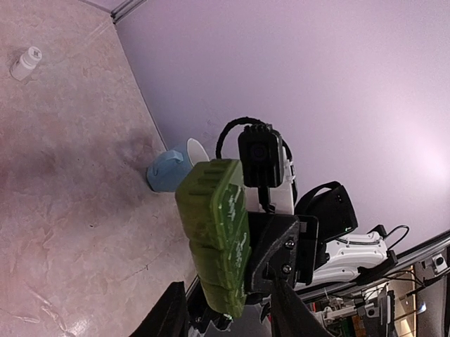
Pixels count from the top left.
If the arm adds an item to the left end of the row formed by the mug and the small white cap at (33, 55), which one does it go next to, the mug or the small white cap at (33, 55)? the small white cap
Trimming the image from the top edge downward, which of the mug or the small white cap at (33, 55) stays visible longer? the mug
If the small white cap at (33, 55) started tipping sideways toward the mug, which side of the small white cap at (33, 55), right or left as the camera sees it, would need a brace? right
Pulled directly away from the camera, would the mug lead the way ahead of the small white cap at (33, 55)? yes
